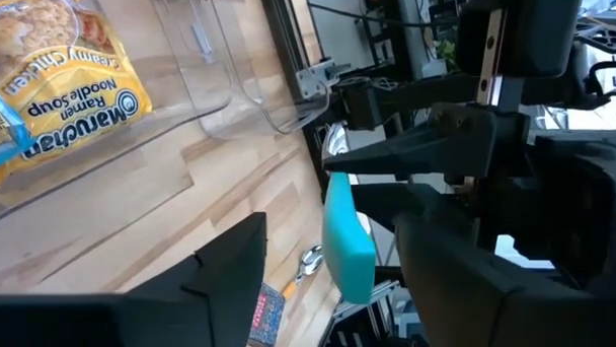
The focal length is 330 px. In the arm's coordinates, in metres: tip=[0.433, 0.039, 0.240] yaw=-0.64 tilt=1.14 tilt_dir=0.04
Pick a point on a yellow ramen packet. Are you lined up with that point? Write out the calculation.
Yellow ramen packet: pixel (60, 83)
Spot straight below the gripper: (335, 224)
Offset right in the picture ≈ -0.014 m
Offset up in the picture ≈ 0.104 m
Picture right, in the arm's axes = (cos(yaw), sin(yaw)) = (cos(-0.64), sin(-0.64)) = (0.802, -0.597)
Picture up, in the arm's axes = (-sin(yaw), cos(yaw)) = (0.597, 0.802)
Move = offset right · picture right + offset up · picture up = -0.014 · (0.802, -0.597) + 0.104 · (0.597, 0.802) = (0.051, 0.092) m
Goal = tip + move = (0.433, 0.039) + (0.051, 0.092) = (0.484, 0.131) m
Distance to move = √(0.051² + 0.092²) = 0.105 m
Lined up (within 0.02 m)? 0.105 ≥ 0.02, so no
